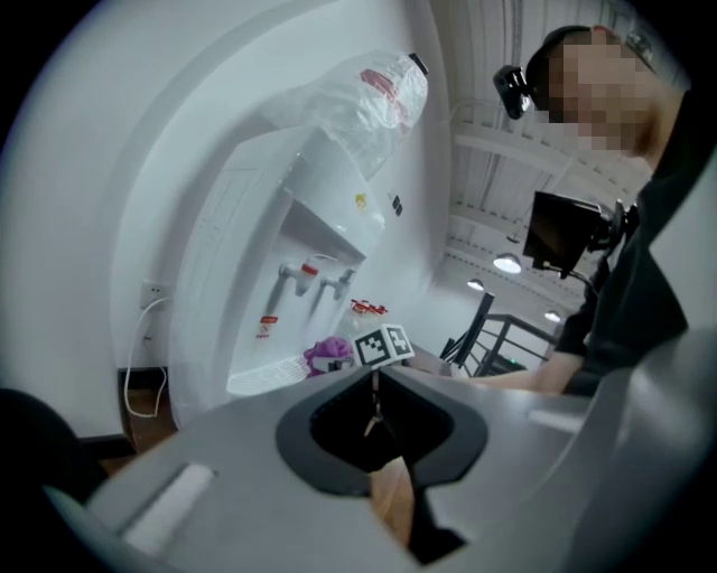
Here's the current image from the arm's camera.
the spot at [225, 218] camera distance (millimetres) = 193
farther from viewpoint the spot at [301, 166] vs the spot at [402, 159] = spot at [402, 159]
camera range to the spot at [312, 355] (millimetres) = 327
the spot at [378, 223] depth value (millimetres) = 360
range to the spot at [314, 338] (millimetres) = 404
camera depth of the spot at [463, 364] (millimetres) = 2065
